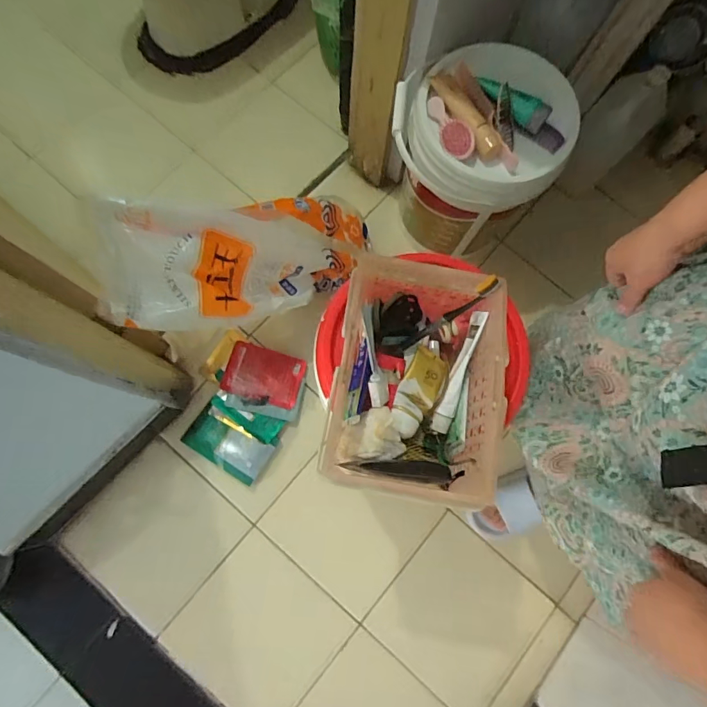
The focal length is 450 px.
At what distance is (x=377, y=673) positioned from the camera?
0.938 m

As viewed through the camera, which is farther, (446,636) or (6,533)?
(446,636)

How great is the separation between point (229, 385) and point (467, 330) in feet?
1.948

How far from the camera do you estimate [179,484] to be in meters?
1.039

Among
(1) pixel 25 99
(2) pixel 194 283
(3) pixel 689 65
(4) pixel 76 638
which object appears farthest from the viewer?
(1) pixel 25 99

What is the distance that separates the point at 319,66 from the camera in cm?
132.0

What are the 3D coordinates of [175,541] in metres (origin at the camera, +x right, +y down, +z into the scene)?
(-0.402, 0.424, 1.017)

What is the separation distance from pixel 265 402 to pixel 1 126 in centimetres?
132.9

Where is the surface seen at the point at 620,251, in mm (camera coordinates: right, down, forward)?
(279, -107, 470)

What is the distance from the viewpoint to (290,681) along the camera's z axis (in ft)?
3.037

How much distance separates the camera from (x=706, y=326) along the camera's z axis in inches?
16.77

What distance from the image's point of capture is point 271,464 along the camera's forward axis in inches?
39.32

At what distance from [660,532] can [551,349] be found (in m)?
0.245

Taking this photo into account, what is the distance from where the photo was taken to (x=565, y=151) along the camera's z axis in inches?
31.50

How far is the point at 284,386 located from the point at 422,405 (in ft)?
1.697

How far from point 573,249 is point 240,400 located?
1.069m

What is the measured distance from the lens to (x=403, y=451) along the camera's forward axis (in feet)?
1.808

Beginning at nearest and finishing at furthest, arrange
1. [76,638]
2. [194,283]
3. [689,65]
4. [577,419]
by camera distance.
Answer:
[577,419] < [194,283] < [76,638] < [689,65]

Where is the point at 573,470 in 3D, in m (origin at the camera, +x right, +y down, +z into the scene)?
(0.282, 0.150, 0.578)

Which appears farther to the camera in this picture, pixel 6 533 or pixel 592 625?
pixel 592 625

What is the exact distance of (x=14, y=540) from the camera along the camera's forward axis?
0.829 metres

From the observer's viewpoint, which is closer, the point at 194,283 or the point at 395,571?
the point at 194,283

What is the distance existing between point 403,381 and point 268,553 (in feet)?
2.036
